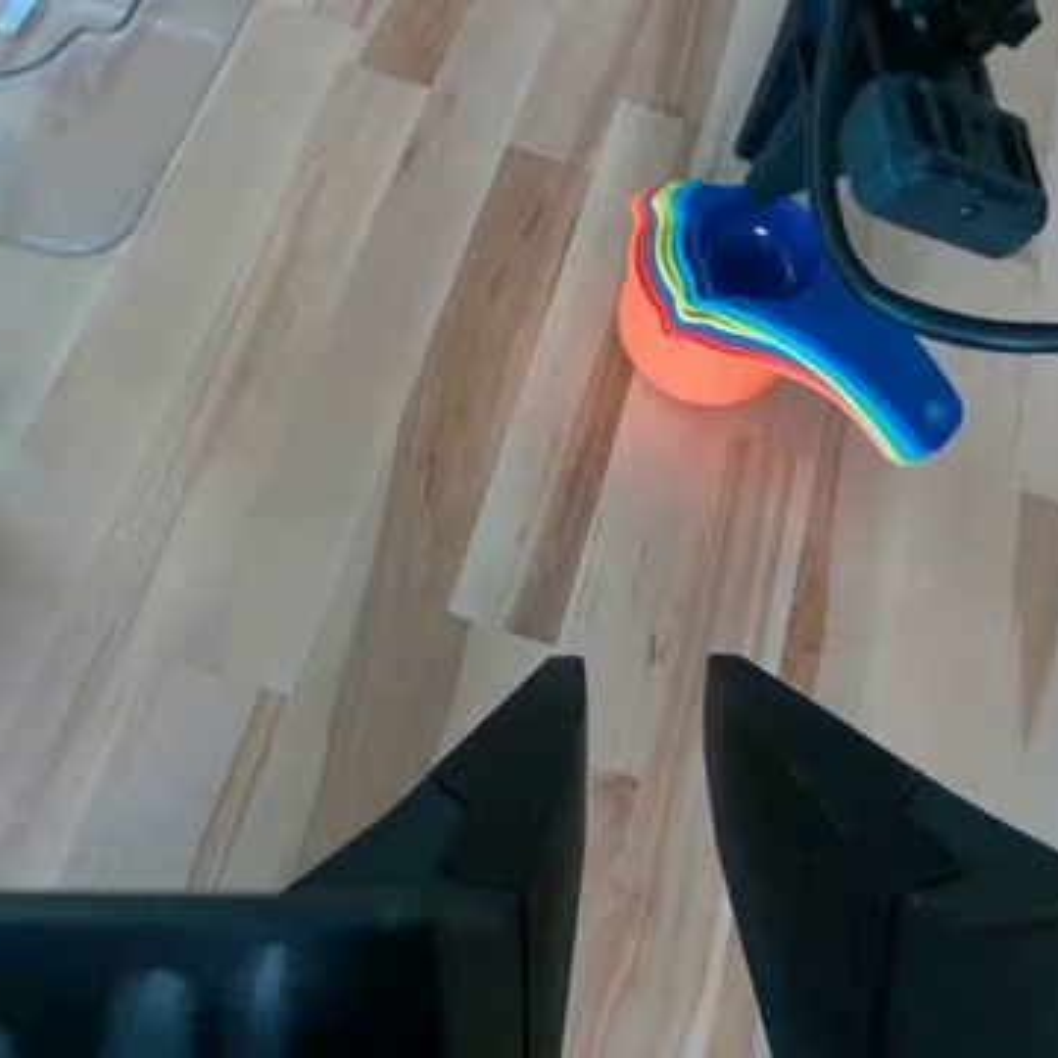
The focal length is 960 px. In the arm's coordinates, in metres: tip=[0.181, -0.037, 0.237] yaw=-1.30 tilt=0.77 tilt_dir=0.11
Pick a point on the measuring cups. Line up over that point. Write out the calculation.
Measuring cups: pixel (753, 301)
Where the gripper would land: (494, 870)
Error right in the image ≈ 0.087 m
Error up in the image ≈ 0.203 m
Image right, in the arm's axes = (cos(yaw), sin(yaw)) = (cos(-1.30), sin(-1.30)) = (0.267, -0.964)
Image up, in the arm's axes = (-sin(yaw), cos(yaw)) = (0.964, 0.267)
Move = error right × image right + error up × image up = 0.087 × (0.267, -0.964) + 0.203 × (0.964, 0.267) = (0.219, -0.030) m
Goal = tip + move = (0.181, -0.037) + (0.219, -0.030) = (0.400, -0.067) m
Length of the move = √(0.219² + (-0.030)²) = 0.221 m
Already lined up (within 0.02 m)? 0.221 ≥ 0.02, so no
